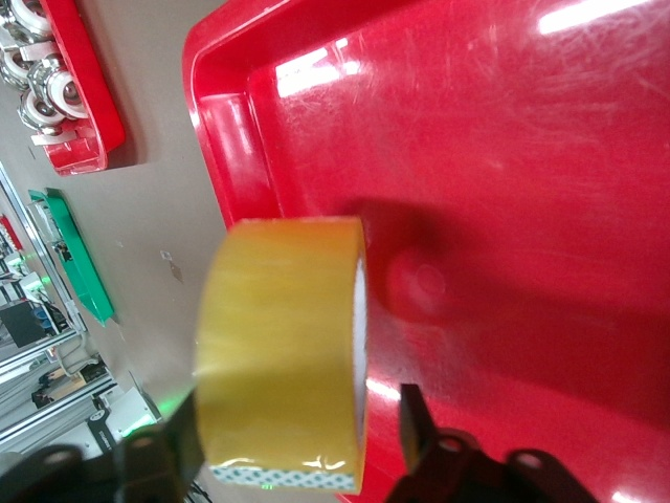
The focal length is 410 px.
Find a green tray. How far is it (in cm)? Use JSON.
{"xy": [80, 269], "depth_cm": 89.1}
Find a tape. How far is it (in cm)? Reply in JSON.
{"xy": [280, 395], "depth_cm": 12.9}
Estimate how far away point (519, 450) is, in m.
0.107
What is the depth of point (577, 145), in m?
0.125
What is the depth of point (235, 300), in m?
0.139
